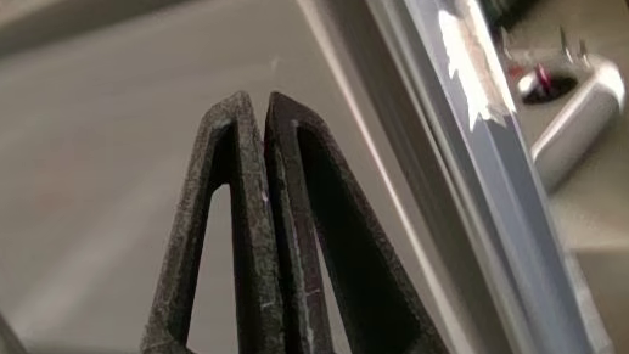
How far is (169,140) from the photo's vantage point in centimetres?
50.7

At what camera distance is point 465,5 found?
1.387ft

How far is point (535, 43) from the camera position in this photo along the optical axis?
85.4cm

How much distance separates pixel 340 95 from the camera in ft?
1.387

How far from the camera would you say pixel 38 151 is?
0.586 metres

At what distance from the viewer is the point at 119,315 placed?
0.666 meters

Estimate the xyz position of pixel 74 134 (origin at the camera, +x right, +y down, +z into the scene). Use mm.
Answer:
(-175, -31, 552)

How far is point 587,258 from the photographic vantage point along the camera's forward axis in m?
0.587

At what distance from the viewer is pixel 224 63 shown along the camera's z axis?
44.8 cm

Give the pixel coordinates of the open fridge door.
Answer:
[94, 189]
